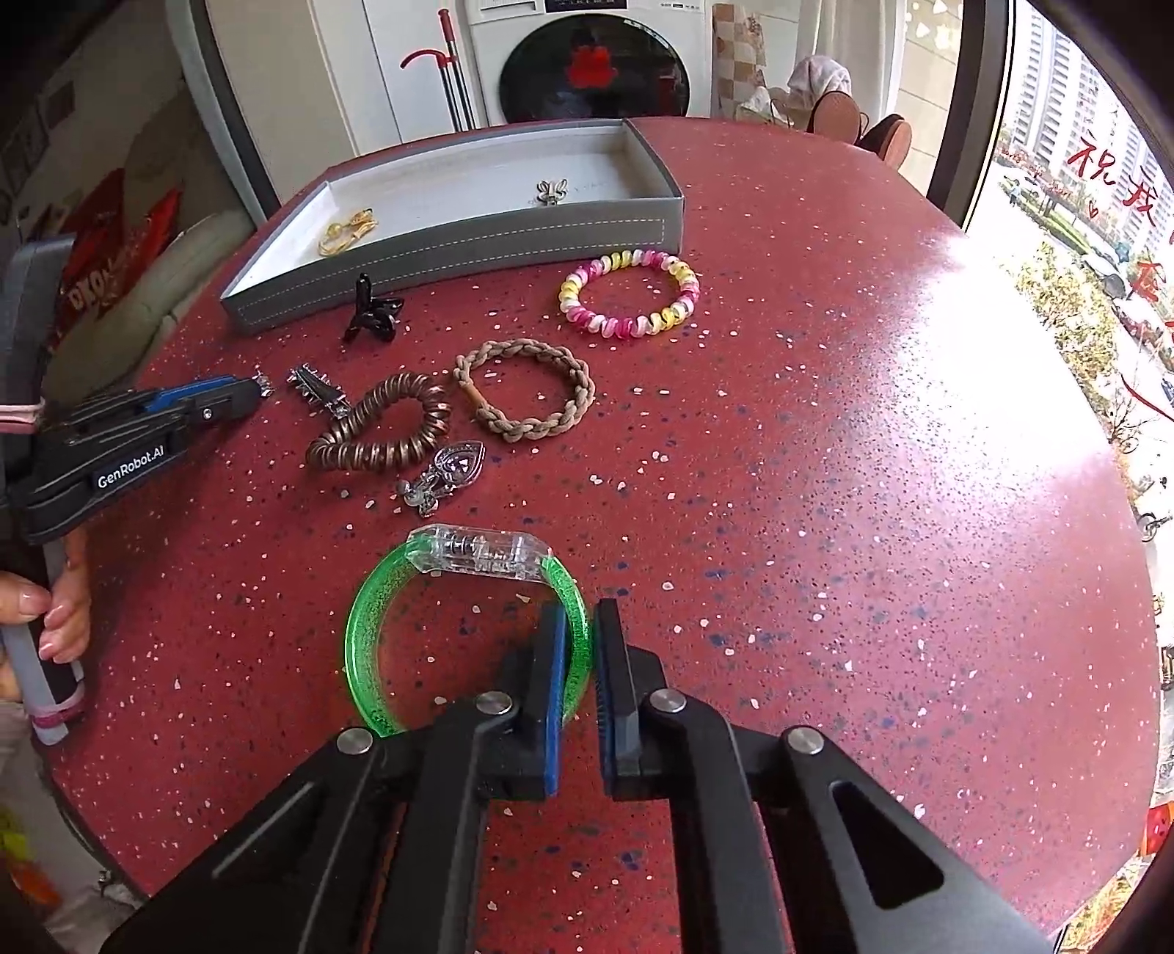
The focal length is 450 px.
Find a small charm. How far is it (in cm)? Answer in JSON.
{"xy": [454, 468], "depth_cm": 15.8}
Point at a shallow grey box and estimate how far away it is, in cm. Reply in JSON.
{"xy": [458, 207], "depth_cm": 27.5}
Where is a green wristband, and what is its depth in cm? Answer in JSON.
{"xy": [434, 548], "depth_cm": 13.4}
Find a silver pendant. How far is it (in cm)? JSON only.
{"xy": [552, 194], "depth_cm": 26.7}
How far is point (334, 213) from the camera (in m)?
0.325
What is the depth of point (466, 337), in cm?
20.2
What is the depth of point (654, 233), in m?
0.209
